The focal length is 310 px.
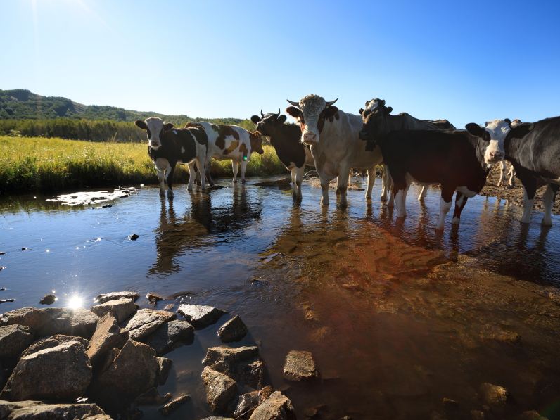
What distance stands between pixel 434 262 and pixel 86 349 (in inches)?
178

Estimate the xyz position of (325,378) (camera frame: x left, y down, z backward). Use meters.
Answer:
(-0.36, 1.33, -2.48)

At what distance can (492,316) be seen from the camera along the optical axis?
3301mm

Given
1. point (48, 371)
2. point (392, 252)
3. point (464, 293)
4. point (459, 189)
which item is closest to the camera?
point (48, 371)

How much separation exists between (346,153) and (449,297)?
5.04 meters

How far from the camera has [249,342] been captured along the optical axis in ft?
9.60

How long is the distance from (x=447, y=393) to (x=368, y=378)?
56 centimetres

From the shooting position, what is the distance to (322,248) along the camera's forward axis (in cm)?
536

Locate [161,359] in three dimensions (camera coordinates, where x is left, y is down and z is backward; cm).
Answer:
(99, 125, -261)

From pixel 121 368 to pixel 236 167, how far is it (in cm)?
1254

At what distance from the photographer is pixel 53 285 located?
13.3 feet

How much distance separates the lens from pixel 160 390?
2387 mm

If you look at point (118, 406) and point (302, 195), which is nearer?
point (118, 406)

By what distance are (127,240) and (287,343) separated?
4.25m

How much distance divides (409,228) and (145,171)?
11463mm

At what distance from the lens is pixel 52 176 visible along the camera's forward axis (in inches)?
447

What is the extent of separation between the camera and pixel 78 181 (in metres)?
12.0

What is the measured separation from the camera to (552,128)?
5312mm

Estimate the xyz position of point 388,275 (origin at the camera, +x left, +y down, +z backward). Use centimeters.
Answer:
(-149, 90, -429)

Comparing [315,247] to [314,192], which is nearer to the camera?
[315,247]

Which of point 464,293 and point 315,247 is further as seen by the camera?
point 315,247

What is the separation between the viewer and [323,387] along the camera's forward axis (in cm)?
239

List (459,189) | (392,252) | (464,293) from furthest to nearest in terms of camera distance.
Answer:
(459,189) → (392,252) → (464,293)
